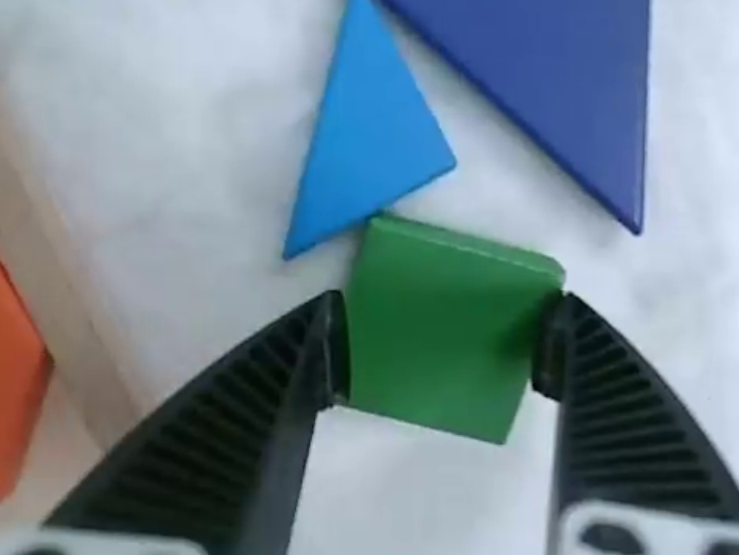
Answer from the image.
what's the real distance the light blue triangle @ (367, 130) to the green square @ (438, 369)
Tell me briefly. About 4.5 cm apart.
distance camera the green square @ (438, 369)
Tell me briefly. 12.9 cm.
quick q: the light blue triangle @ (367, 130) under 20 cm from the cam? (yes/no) Yes
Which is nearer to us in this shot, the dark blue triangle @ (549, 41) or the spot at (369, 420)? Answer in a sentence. The dark blue triangle @ (549, 41) is closest.
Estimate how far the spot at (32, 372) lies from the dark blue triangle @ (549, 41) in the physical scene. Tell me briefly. 10.8 cm or so.
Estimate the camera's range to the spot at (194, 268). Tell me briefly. About 13.6 cm from the camera.
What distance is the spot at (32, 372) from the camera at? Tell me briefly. About 13.5 cm.
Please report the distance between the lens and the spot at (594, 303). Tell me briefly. Depth: 12.8 cm.
